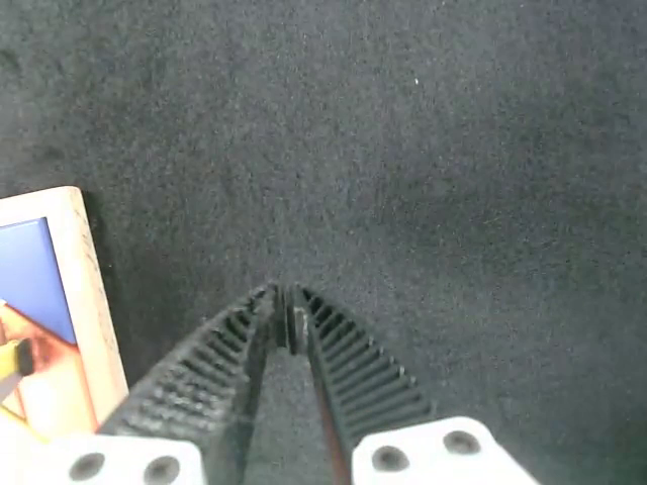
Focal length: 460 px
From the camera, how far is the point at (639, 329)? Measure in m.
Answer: 0.165 m.
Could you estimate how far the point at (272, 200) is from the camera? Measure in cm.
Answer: 17.0 cm.
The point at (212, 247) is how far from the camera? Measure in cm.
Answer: 17.2 cm.
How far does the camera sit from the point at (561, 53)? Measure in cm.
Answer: 16.1 cm.
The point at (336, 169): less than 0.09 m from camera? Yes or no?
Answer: No.
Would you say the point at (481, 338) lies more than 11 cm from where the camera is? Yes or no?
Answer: Yes.
